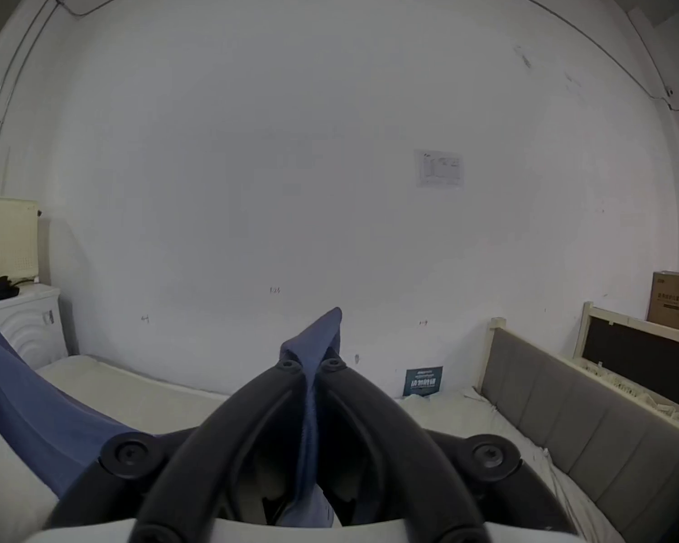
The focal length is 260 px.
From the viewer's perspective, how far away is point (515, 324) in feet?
3.564

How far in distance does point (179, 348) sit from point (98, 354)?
0.640 metres

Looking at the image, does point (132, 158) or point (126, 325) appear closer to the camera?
point (132, 158)

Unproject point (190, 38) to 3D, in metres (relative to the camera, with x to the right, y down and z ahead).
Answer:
(-0.766, -1.220, 0.803)

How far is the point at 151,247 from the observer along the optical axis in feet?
3.066

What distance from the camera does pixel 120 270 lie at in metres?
0.936

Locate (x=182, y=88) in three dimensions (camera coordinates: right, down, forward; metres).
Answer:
(-0.736, -0.861, 0.847)

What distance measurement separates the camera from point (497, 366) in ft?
2.991

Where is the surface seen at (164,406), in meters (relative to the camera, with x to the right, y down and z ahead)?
(-0.642, 0.540, 0.749)

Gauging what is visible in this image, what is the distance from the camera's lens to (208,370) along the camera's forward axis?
1.014 metres

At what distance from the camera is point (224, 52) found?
83.9 cm

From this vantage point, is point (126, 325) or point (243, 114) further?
point (126, 325)

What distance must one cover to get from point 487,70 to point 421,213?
3.037 feet

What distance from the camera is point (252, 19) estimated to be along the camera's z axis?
2.687 feet

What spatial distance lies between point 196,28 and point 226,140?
2.660 feet

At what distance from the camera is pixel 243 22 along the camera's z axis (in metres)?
0.817

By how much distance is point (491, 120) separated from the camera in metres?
0.965

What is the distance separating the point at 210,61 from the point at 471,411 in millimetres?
1924

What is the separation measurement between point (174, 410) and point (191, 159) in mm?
1023

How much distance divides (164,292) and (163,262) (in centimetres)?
13.3
